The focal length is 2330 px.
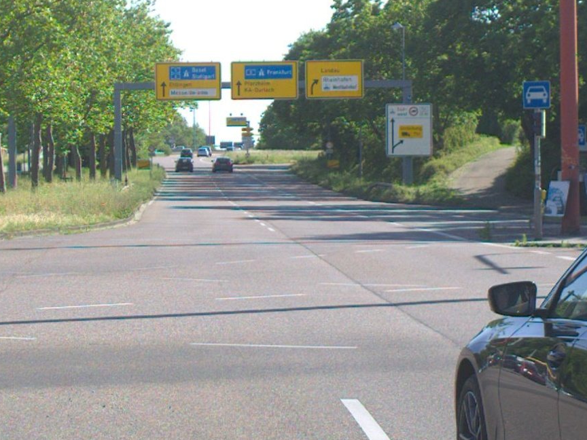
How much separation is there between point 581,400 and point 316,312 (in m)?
16.5

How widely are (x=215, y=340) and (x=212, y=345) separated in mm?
373

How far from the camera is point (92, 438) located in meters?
13.4

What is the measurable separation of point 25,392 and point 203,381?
62.2 inches

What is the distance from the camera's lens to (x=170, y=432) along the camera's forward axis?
1384 centimetres

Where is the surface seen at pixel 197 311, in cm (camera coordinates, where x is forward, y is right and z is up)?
(2539, -105, -99)

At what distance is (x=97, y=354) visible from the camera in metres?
19.1

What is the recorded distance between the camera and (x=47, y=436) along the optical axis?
44.1 feet

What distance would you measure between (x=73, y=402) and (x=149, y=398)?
529mm

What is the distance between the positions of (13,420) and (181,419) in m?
1.04

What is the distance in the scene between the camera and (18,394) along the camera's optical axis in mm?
15823

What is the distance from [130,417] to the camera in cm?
1455

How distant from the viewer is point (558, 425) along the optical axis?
9113 mm

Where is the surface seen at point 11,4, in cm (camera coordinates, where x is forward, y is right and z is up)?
(7887, -961, 730)

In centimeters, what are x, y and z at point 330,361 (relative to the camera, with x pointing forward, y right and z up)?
(1846, 29, -111)

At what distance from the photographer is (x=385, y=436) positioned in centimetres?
1363

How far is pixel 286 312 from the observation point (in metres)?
25.1
